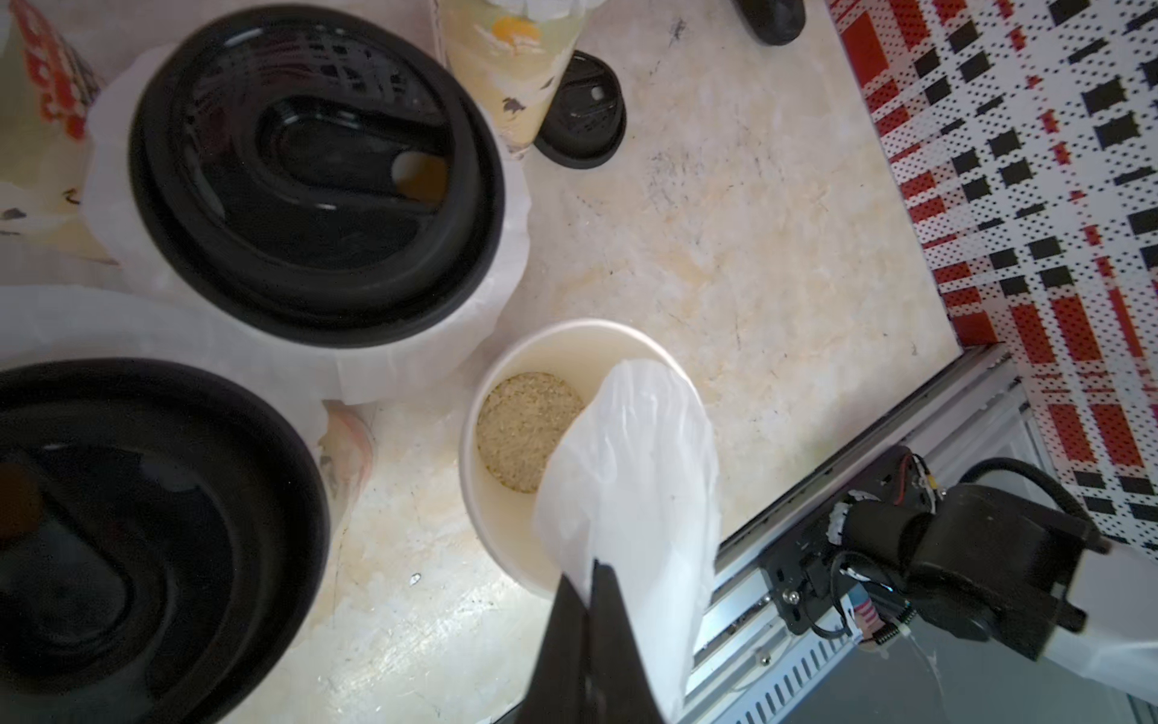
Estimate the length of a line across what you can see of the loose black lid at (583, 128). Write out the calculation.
True size ≈ 8.9 cm
Edge pixels: (566, 167), (610, 67)
Size in pixels = √((610 − 566)² + (167 − 67)²) = 109 px
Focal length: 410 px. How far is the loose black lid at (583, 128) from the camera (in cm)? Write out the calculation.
Distance from the camera = focal length × true size / size in pixels = 410 × 8.9 / 109 = 33.5 cm
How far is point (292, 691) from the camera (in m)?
0.240
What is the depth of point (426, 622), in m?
0.266
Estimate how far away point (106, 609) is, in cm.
8.2
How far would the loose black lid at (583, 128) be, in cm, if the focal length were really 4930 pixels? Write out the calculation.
Distance from the camera = focal length × true size / size in pixels = 4930 × 8.9 / 109 = 402.5 cm
